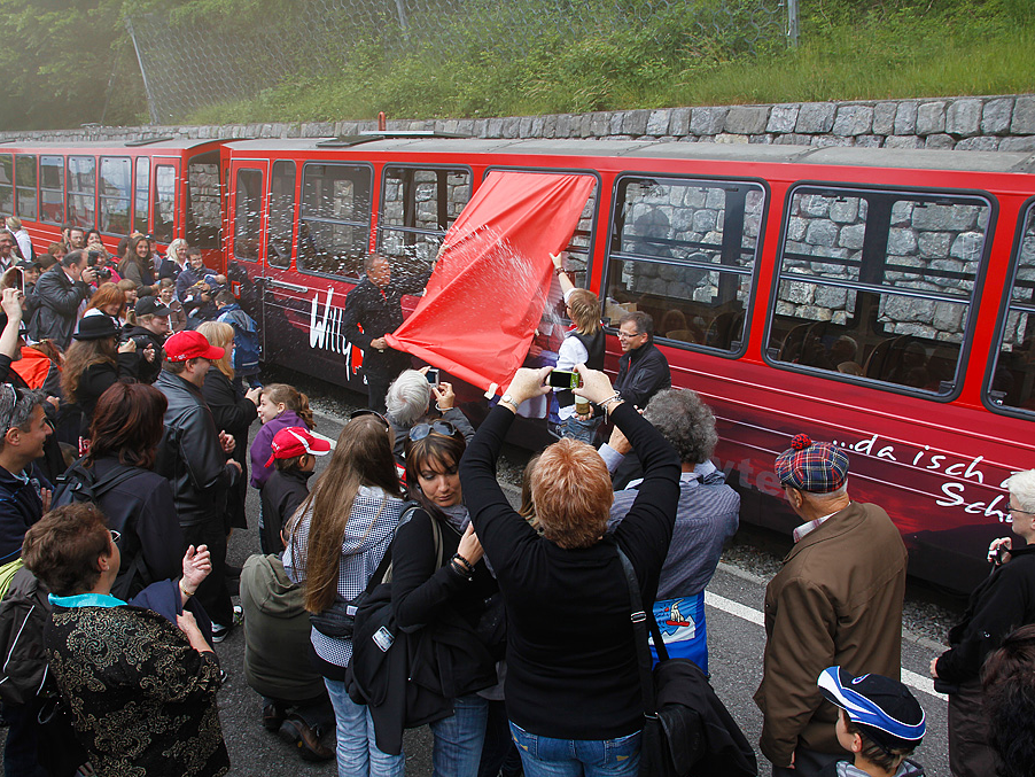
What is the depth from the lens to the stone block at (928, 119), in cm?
783.2
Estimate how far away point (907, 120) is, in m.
8.012
